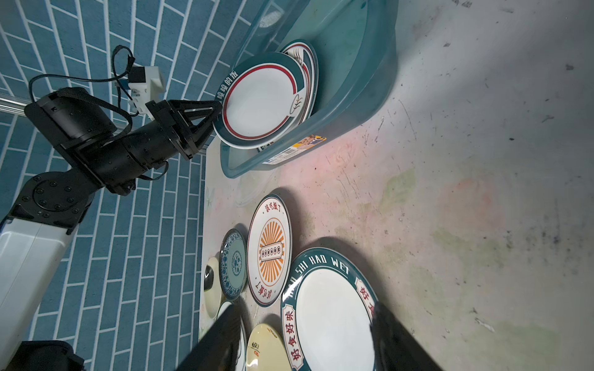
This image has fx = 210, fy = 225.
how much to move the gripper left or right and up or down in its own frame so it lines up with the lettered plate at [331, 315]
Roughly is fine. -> Shift 4 centimeters right and 17 centimeters down.
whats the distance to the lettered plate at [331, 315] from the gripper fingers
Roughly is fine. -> Around 21 centimeters to the lettered plate at [331, 315].
